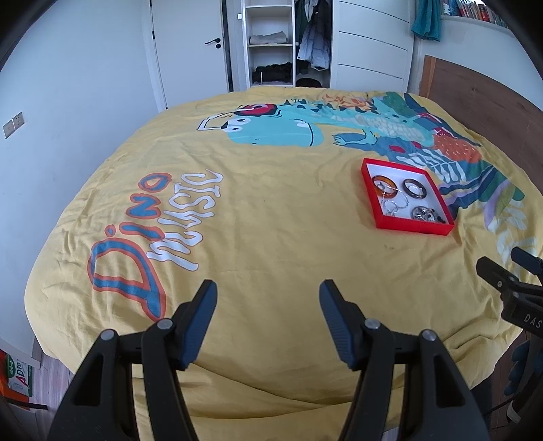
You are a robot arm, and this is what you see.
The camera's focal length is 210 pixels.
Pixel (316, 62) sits one hundred twenty-one centimetres from the camera.
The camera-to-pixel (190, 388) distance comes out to nineteen centimetres.
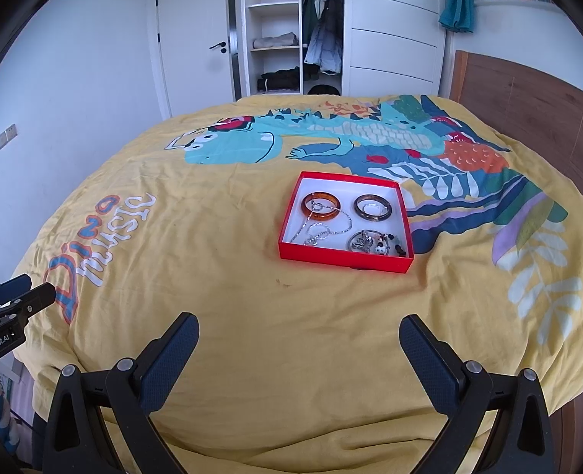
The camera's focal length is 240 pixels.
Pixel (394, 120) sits eighty-seven centimetres from the camera.
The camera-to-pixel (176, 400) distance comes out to twenty-one centimetres.
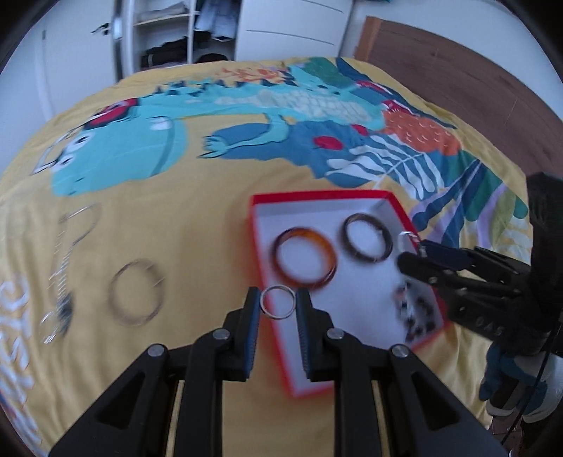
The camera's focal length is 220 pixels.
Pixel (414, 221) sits thirty centimetres from the camera.
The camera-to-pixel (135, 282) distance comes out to nineteen centimetres.
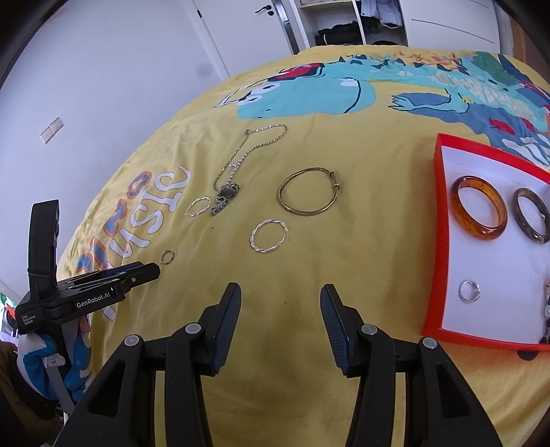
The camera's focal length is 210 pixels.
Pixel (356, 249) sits seventeen centimetres from the camera.
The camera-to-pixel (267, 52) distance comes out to one hundred thirty-nine centimetres.
